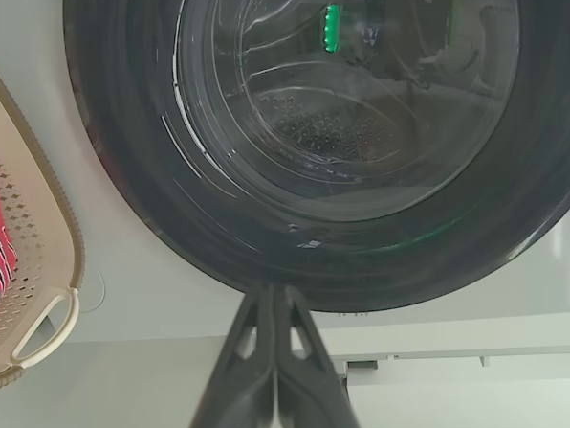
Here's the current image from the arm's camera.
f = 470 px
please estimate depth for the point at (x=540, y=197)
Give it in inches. 17.1 inches.
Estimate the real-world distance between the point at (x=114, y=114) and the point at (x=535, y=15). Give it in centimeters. 37.0 centimeters.
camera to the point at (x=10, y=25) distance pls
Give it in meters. 0.444 meters.
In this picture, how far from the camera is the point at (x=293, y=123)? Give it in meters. 0.506 meters.
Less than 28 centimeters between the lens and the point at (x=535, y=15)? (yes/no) No.
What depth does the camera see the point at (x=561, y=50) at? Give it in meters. 0.386 meters.
